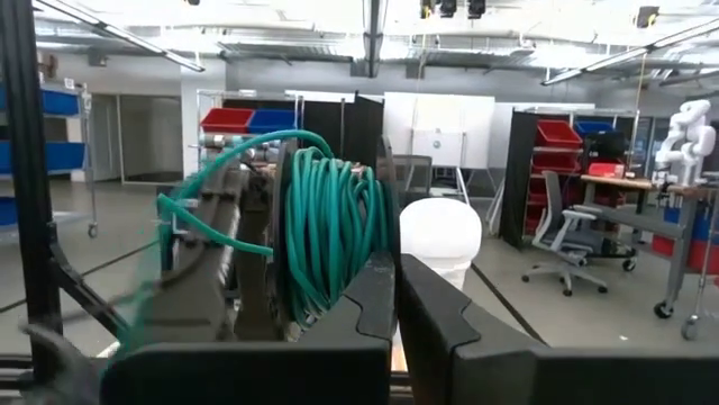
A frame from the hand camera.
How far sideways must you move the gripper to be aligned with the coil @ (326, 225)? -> 2.1 cm left
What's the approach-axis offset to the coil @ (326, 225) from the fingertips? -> about 1.0 cm
